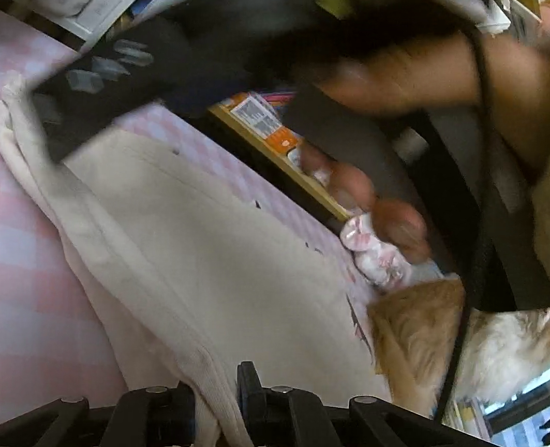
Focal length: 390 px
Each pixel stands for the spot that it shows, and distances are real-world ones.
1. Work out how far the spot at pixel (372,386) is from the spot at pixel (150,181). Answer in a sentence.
The straight-line distance between the spot at pixel (372,386) and the spot at pixel (150,181) is 0.393 metres.
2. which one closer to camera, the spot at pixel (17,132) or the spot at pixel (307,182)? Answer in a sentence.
Of the spot at pixel (17,132) and the spot at pixel (307,182), the shallower in depth is the spot at pixel (17,132).
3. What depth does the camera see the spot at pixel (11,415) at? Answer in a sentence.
The spot at pixel (11,415) appears at a camera distance of 0.115 metres.
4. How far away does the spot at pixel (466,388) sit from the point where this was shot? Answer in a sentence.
From the viewpoint of this photo, the spot at pixel (466,388) is 0.598 metres away.
